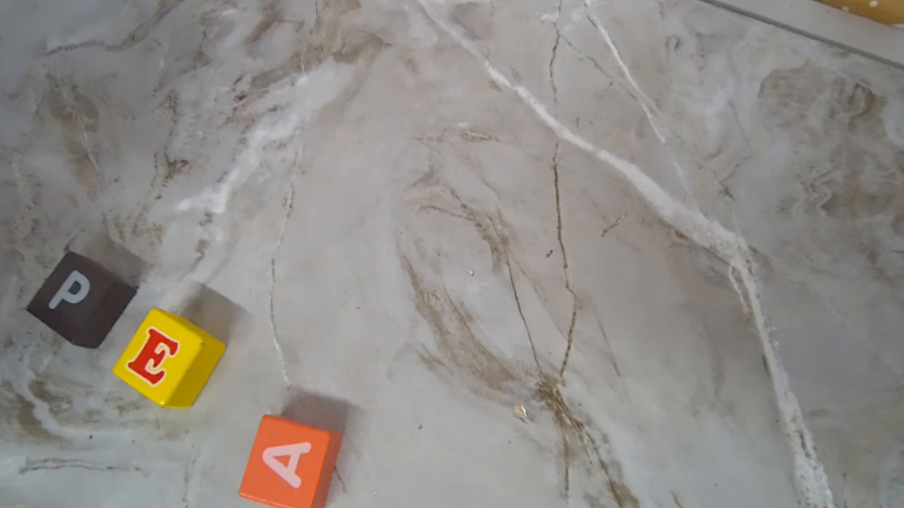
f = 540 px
[request] With pixel x increasing to the right, is the cube at (81, 298)'s x-coordinate minus the image centre's x negative or positive? Format: JSON
[reply] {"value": "negative"}
[request] If this photo were flipped top-to-bottom, on which side of centre would the cube at (81, 298) be: left or right? Format: JSON
[reply] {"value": "left"}
